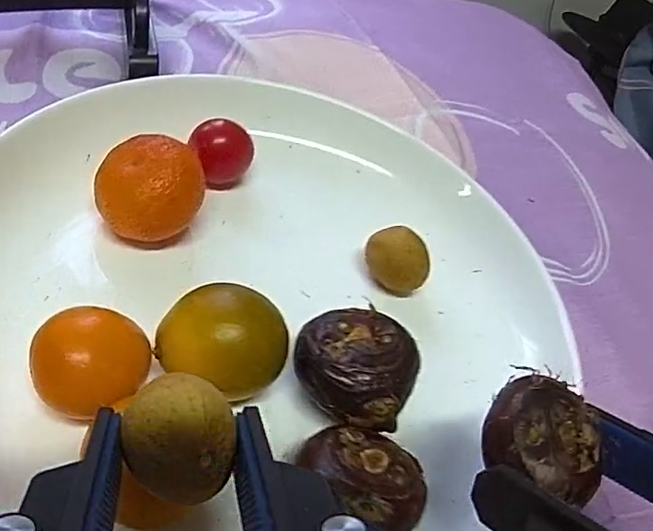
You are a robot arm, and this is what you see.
<question>Depth to the spot at <141, 86>, please. In inches, please.</question>
<answer>Approx. 9.6 inches.</answer>
<question>How far from the camera would you say the spot at <477, 39> is in inches?</question>
<answer>Approx. 18.1 inches.</answer>
<question>In terms of distance from the camera, by what margin does the spot at <629, 279> exceed the spot at <132, 250> in inches?</question>
<answer>Approx. 3.8 inches.</answer>
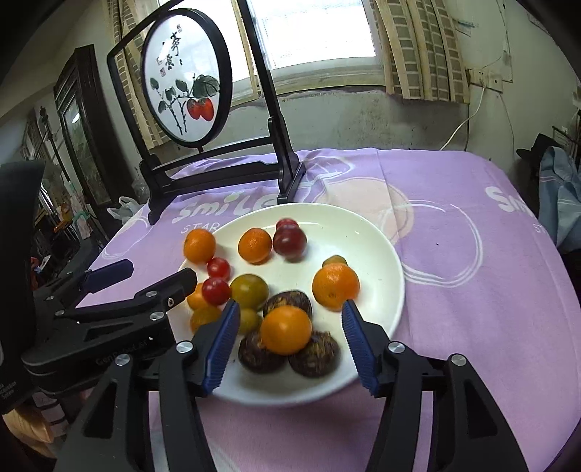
<question>Depth to the spot at <469, 297>, please. In inches, please.</question>
<answer>Approx. 6.7 inches.</answer>
<question>How far from the camera would you say the spot at <458, 238> is in inches?</question>
<answer>Approx. 8.8 inches.</answer>
<question>In terms of distance from the camera, by what margin does the spot at <352, 74> exceed the spot at <268, 169> in inches?</question>
<answer>Approx. 11.3 inches.</answer>
